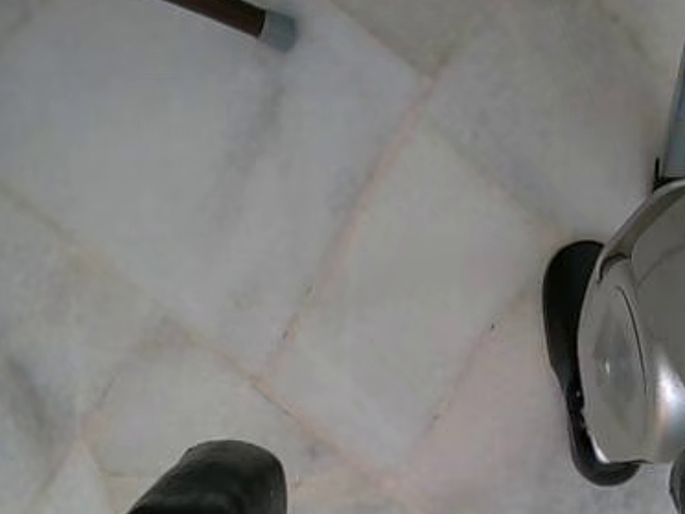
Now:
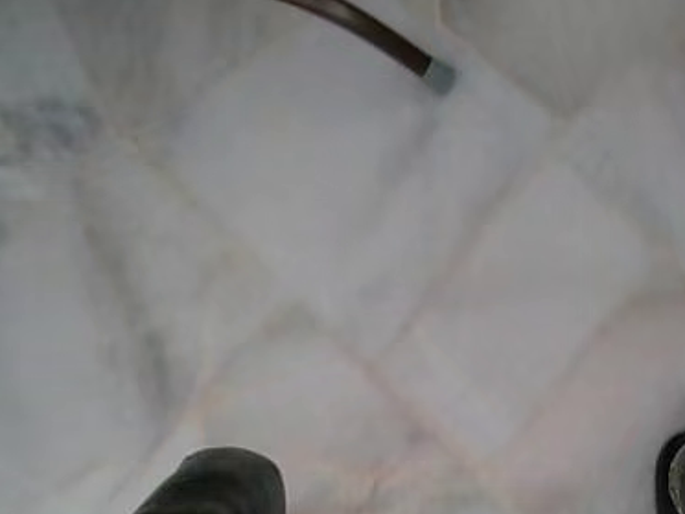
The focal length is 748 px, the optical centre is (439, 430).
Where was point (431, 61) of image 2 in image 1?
[266, 14]
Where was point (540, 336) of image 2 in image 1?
[429, 335]
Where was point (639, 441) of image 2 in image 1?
[539, 435]
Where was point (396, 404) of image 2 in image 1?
[289, 418]
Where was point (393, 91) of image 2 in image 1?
[226, 50]
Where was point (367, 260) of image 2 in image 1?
[232, 263]
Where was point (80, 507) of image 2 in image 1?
out of view
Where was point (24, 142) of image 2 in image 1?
out of view
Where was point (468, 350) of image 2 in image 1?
[356, 356]
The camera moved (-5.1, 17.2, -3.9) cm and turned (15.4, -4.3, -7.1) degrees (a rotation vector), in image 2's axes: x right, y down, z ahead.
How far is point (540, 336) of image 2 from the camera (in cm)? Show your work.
Same point in image 1: (429, 335)
Lens distortion: small
Corrected for the turn = (429, 335) rotated by (-15.4, 4.3, 7.1) degrees = (485, 540)
Shift in y = 540 - 336 = 204 px
Pixels from centre = 540 - 430 = 110 px
Depth = (focal length * move down - pixels from centre * move ahead) / shift = (748 * 17.2 - 110 * (-3.9)) / 204 = (12865.6 - (-429)) / 204 = 13294.6 / 204 = 65.2 cm
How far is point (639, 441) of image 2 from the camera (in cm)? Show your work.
Same point in image 1: (539, 435)
Lens distortion: small
Corrected for the turn = (539, 435) rotated by (-15.4, 4.3, 7.1) degrees = (588, 659)
Shift in y = 659 - 441 = 218 px
Pixels from centre = 659 - 430 = 229 px
Depth = (focal length * move down - pixels from centre * move ahead) / shift = (748 * 17.2 - 229 * (-3.9)) / 218 = (12865.6 - (-893.1)) / 218 = 13758.7 / 218 = 63.1 cm
